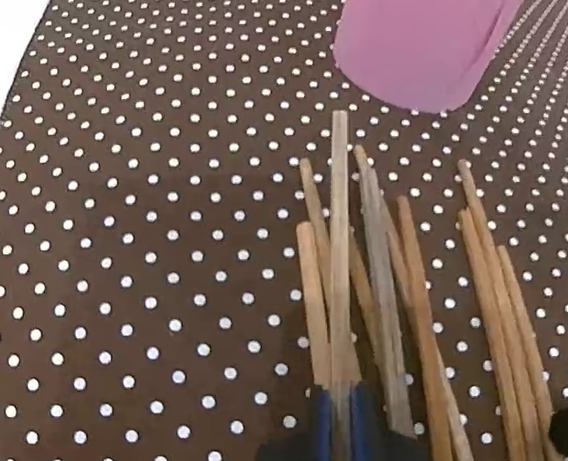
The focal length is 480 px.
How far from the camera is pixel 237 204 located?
0.590ft

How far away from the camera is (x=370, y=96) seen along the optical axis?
228 mm

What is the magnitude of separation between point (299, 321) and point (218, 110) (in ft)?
0.340

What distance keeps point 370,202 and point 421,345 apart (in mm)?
58

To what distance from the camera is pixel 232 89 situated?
0.709 feet

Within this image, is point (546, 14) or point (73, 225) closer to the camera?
point (73, 225)

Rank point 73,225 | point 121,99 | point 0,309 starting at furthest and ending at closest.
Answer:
point 121,99
point 73,225
point 0,309

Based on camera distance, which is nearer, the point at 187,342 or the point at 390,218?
the point at 187,342

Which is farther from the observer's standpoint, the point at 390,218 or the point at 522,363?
the point at 390,218

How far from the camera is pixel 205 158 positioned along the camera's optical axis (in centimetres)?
19.1

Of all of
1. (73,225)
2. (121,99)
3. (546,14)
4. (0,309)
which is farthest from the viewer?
(546,14)

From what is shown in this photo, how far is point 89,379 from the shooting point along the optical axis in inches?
5.36

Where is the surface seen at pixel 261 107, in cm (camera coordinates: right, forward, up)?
(-1.1, 21.2, 5.6)

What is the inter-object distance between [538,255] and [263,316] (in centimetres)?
12.3

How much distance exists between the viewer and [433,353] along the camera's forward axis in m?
0.150

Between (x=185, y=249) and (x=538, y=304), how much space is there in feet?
0.461

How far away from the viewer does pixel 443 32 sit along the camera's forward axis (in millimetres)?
188

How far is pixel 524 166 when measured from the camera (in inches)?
8.55

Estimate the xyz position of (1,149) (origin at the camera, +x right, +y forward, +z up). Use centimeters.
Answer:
(-12.6, 18.3, 3.8)

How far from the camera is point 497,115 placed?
0.237 m

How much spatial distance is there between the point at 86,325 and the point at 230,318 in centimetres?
4.9

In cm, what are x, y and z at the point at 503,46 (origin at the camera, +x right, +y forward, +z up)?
(14.5, 28.4, 13.0)

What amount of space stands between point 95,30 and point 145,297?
6.55 inches
